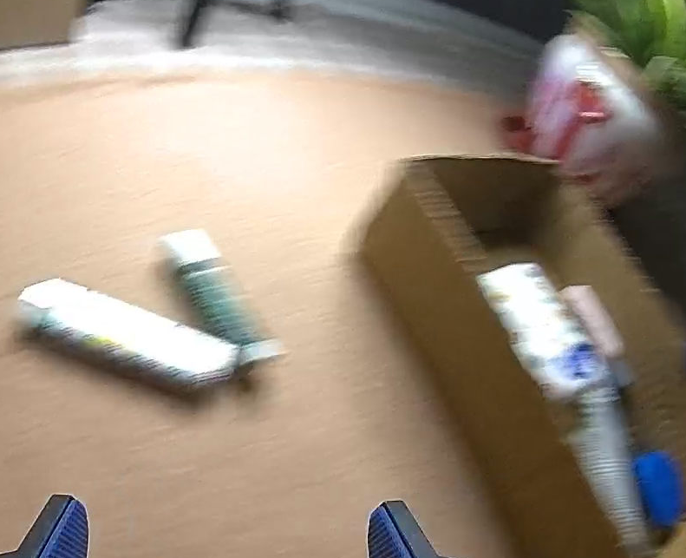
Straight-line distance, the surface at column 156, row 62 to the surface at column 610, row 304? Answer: About 35.4 centimeters apart.
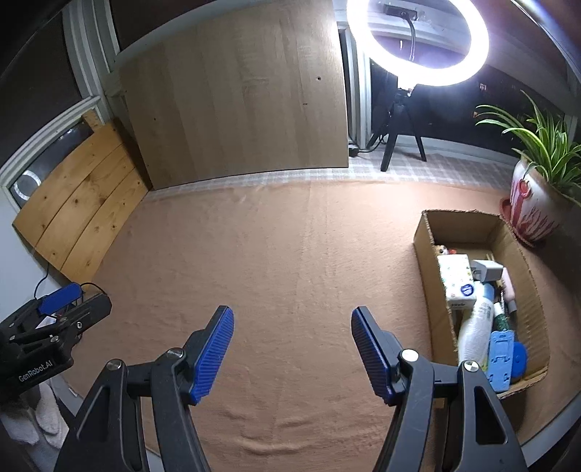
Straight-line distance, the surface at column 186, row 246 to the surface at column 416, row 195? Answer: About 46.2 centimeters apart.
